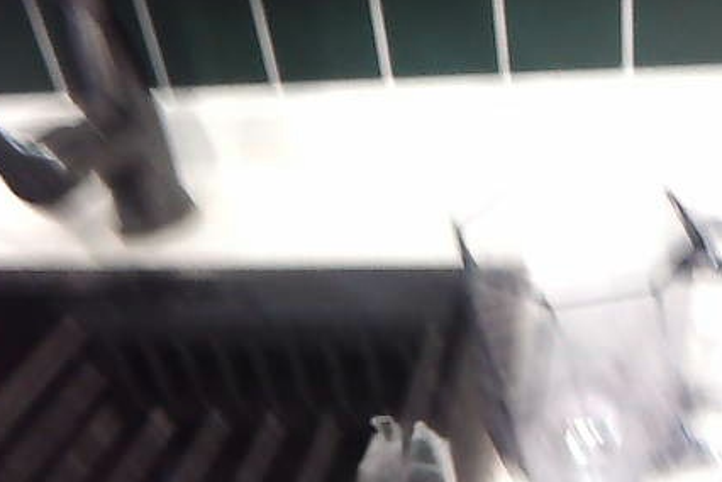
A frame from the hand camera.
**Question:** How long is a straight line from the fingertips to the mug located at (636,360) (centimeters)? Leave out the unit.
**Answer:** 25.4

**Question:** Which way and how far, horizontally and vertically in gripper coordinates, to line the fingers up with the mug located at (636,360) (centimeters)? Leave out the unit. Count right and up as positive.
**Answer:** (7.4, -16.8)

